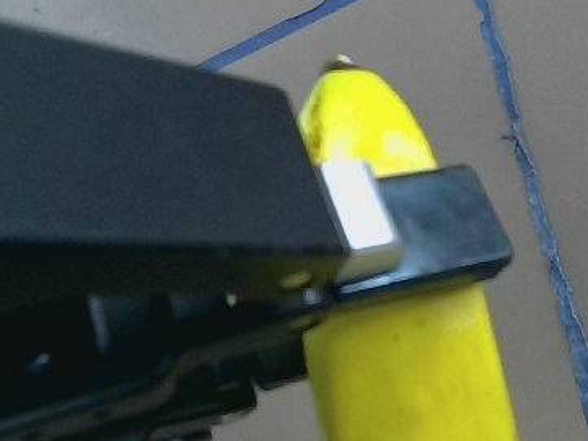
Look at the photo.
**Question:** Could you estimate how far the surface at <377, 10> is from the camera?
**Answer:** 39.8 cm.

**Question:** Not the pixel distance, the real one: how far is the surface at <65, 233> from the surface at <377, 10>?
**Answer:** It comes to 34.7 cm.

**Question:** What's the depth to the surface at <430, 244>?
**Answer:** It's 11.8 cm away.

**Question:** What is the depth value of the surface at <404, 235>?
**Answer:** That's 11.7 cm.

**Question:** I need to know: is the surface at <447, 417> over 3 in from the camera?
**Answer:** Yes

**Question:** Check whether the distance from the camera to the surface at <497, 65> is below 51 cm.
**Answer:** Yes

